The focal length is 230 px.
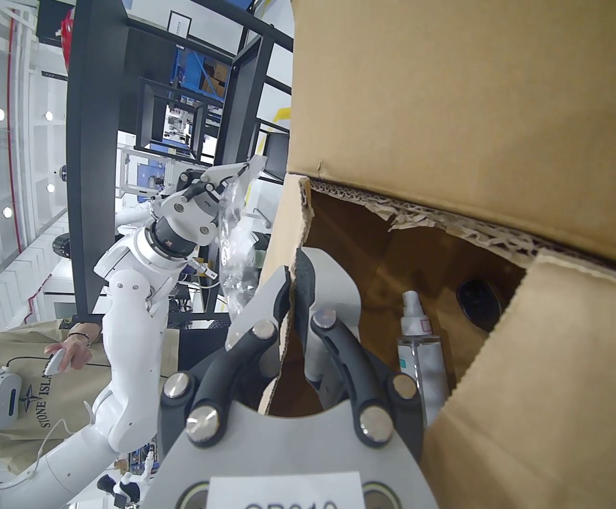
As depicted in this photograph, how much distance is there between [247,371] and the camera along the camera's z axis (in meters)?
0.070

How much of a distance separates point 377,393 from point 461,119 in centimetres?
9.1

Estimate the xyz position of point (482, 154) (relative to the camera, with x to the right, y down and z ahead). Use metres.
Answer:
(0.059, -0.032, 0.069)

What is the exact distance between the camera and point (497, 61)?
0.204 feet

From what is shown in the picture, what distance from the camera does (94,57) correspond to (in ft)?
1.366

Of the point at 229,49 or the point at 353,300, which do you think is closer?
the point at 353,300

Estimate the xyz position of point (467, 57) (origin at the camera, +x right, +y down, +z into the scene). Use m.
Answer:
(0.057, -0.066, 0.070)

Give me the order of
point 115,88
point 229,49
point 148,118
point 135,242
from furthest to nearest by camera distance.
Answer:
1. point 229,49
2. point 148,118
3. point 115,88
4. point 135,242

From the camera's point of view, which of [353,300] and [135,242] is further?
[135,242]

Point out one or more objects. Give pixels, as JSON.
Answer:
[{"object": "slim spray bottle", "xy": [418, 354]}]

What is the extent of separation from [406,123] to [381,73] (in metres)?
0.029

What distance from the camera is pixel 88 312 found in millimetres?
606

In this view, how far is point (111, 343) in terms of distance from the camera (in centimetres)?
32.5

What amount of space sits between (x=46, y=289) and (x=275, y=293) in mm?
5244

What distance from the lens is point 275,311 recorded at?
0.295 feet

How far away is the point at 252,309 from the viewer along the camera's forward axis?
91mm

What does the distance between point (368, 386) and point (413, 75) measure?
4.49 inches

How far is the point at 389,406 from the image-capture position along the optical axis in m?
0.062
